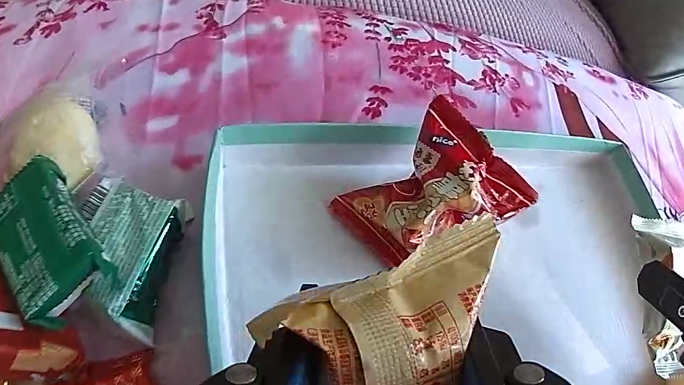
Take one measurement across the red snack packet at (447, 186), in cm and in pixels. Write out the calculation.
Physical span: about 7.8 cm
Edges: (378, 253), (490, 145)
Apparent span = sqrt((490 - 378)^2 + (253 - 145)^2) = 156 px
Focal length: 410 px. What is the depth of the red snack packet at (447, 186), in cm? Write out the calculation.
Distance from the camera = focal length * physical span / apparent span = 410 * 7.8 / 156 = 20.5 cm
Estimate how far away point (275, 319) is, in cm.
9.8
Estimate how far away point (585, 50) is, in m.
0.452
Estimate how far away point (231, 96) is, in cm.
24.4
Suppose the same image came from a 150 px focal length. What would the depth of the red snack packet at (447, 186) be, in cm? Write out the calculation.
Distance from the camera = focal length * physical span / apparent span = 150 * 7.8 / 156 = 7.5 cm
